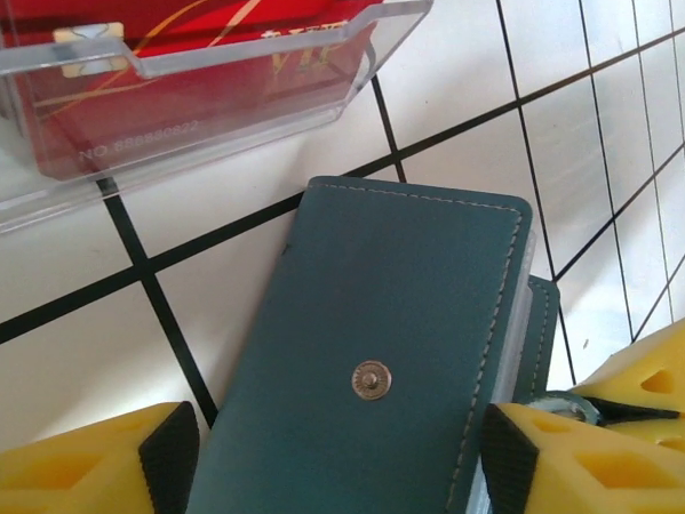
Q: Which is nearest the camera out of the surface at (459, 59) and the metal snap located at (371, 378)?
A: metal snap located at (371, 378)
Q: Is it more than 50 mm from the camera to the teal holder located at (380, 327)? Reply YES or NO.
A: YES
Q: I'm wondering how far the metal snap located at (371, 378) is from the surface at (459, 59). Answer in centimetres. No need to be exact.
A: 15
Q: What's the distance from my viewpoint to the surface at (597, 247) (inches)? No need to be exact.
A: 12
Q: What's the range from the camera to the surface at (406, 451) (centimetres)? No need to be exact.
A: 10
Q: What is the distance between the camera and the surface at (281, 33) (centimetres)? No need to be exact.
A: 10
